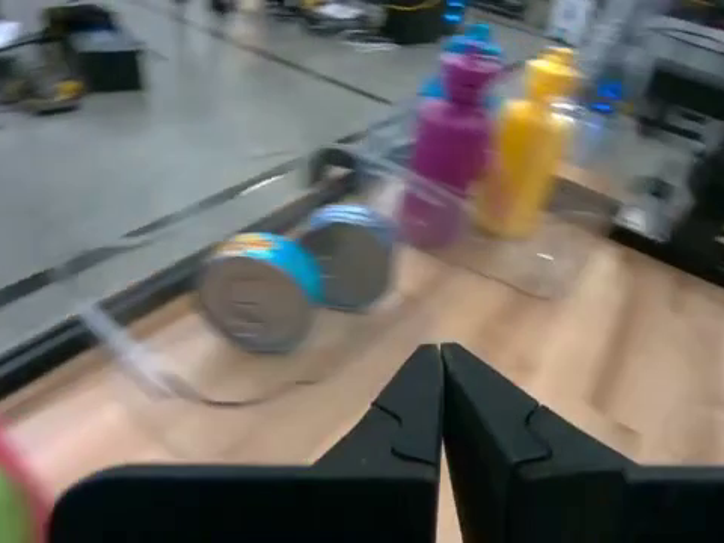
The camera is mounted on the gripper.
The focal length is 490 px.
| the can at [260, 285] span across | 8 cm. |
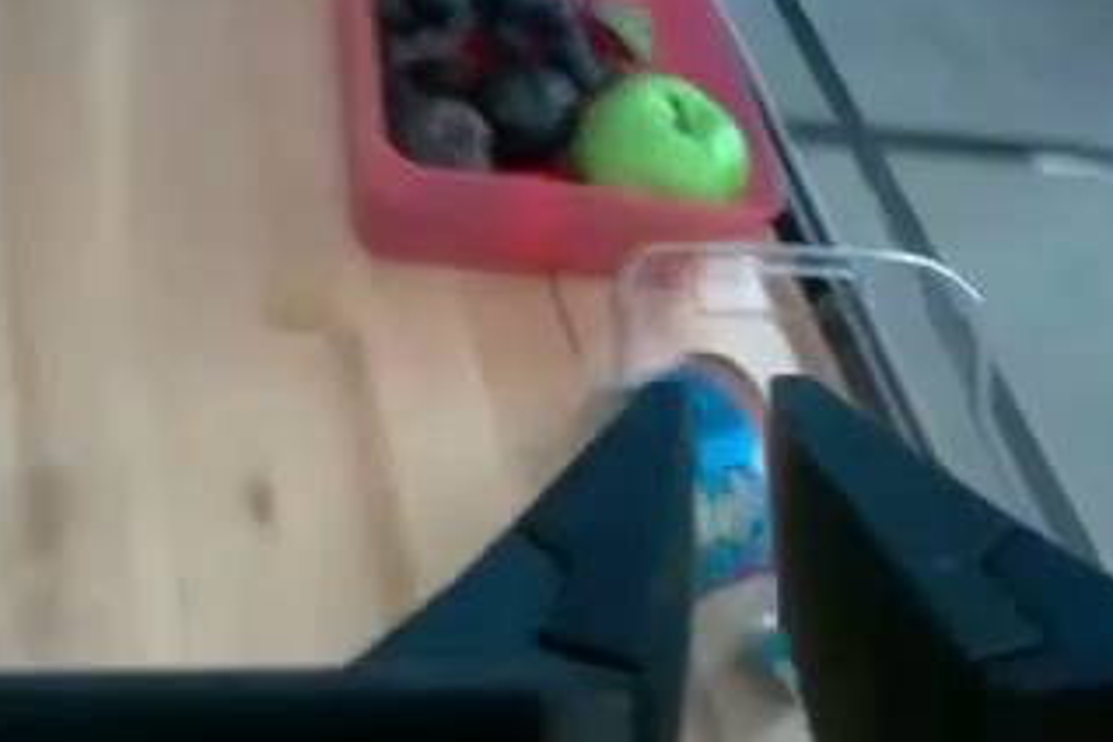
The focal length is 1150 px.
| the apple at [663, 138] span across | 7 cm. |
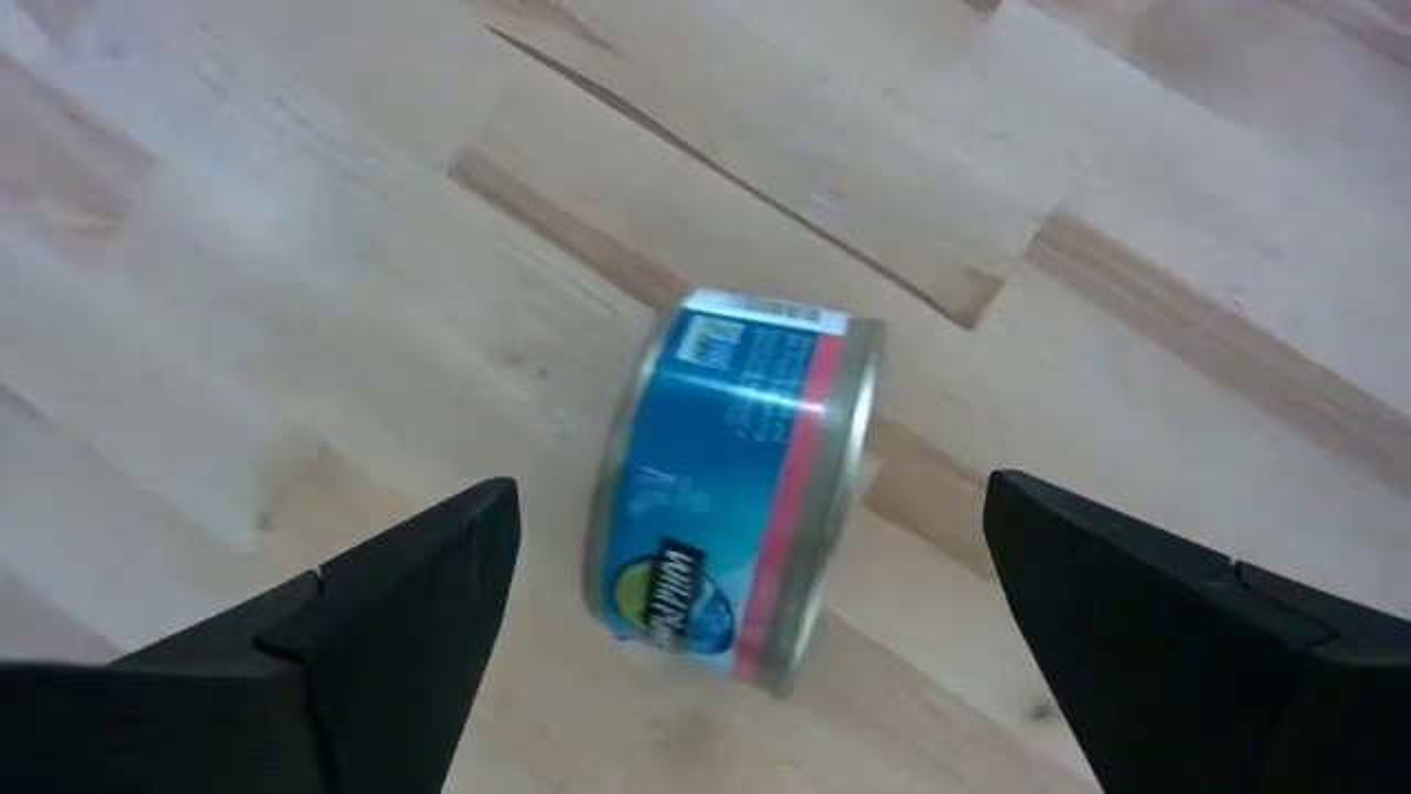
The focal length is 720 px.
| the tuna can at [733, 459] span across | 4 cm. |
